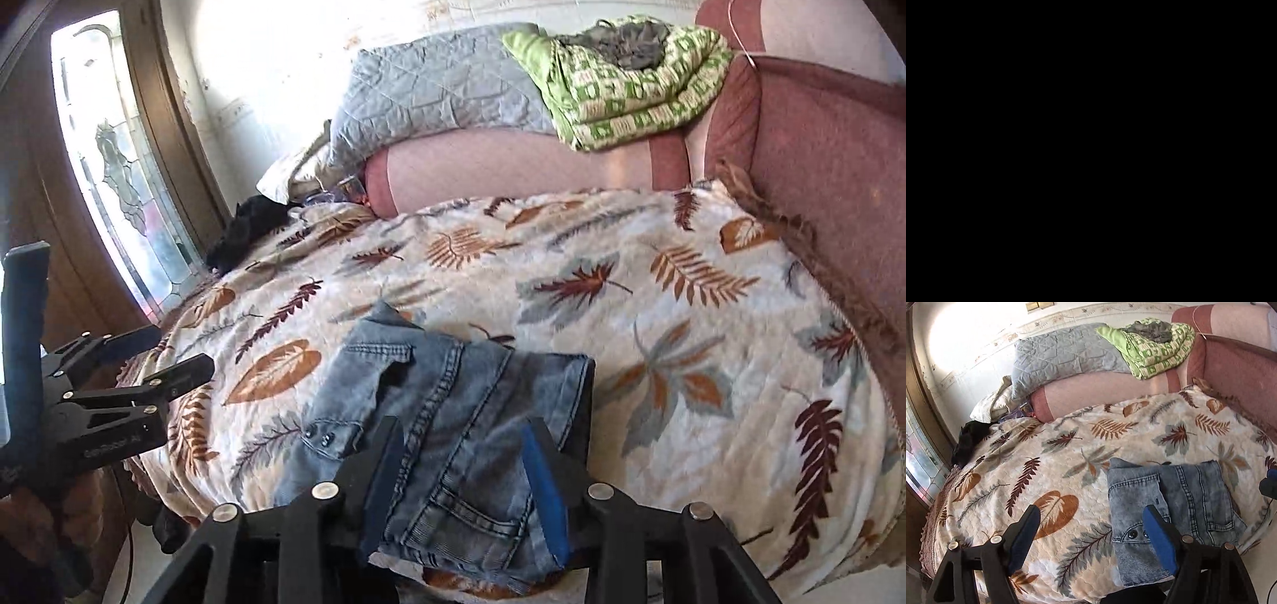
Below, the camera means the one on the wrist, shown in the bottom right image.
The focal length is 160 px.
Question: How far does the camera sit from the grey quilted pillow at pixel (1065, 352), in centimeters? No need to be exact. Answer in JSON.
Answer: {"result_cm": 66}

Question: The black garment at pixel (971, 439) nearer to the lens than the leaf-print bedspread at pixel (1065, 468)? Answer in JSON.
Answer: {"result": false}

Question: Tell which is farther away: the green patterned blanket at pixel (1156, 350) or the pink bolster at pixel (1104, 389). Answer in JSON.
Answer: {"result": "pink bolster"}

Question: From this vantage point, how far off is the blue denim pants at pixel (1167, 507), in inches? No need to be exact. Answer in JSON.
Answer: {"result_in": 9}

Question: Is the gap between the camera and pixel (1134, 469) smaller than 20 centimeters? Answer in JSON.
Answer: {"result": false}

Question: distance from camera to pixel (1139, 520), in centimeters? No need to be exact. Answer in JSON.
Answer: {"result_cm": 23}

